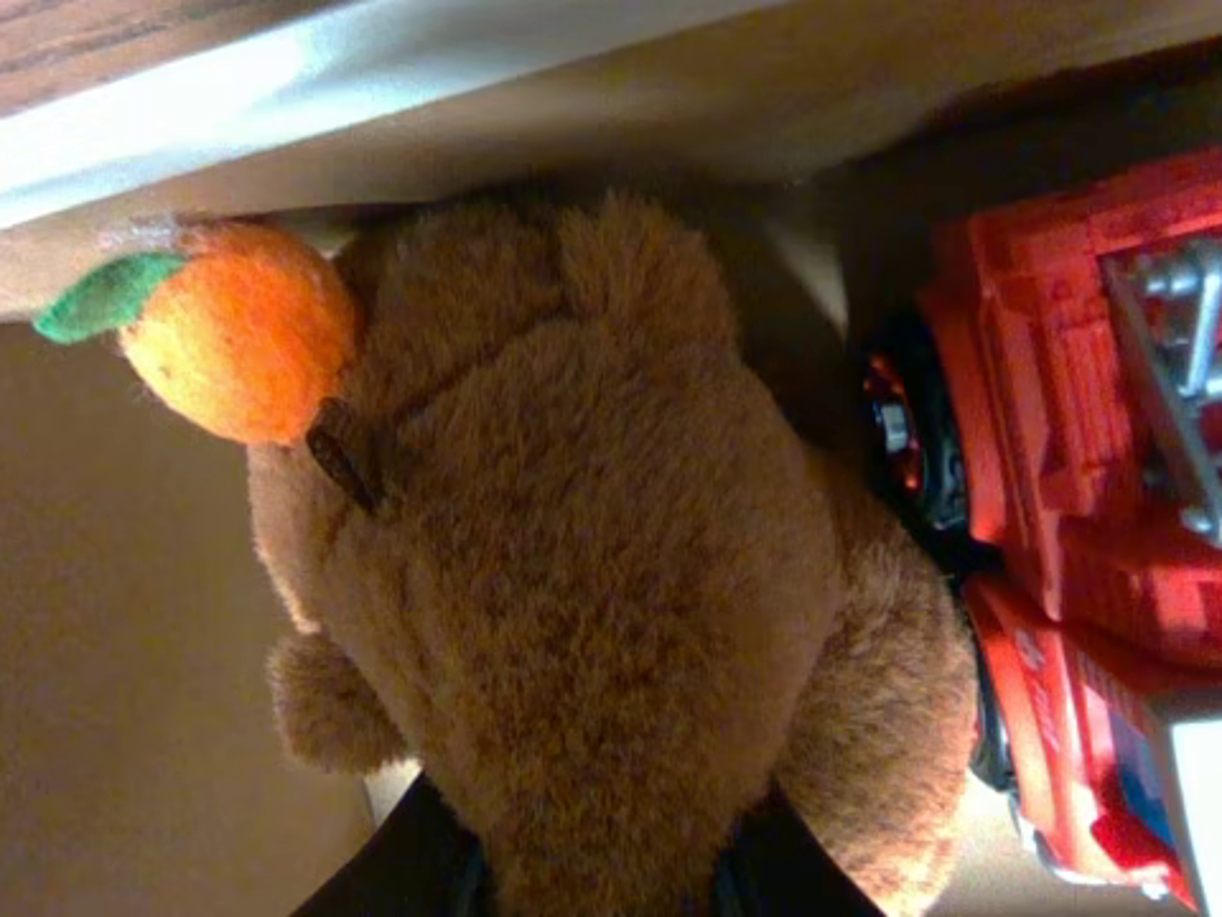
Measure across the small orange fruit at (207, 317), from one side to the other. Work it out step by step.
Actual size ≈ 2.1 cm
Opposite edges: (161, 398), (261, 227)
Apparent size = √((261 - 161)² + (398 - 227)²) = 198 px
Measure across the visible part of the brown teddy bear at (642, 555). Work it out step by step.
Actual size ≈ 8.6 cm
Opposite edges: (260, 555), (925, 555)
Apparent size = 925 - 260 = 665 px
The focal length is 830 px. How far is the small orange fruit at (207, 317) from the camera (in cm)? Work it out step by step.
Depth = focal length × actual size / apparent size = 830 × 2.1 / 198 = 8.8 cm
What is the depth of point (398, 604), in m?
0.080
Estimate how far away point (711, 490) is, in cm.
8.0
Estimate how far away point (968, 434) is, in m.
0.101
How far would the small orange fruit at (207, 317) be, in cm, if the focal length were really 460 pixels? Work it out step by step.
Depth = focal length × actual size / apparent size = 460 × 2.1 / 198 = 4.9 cm
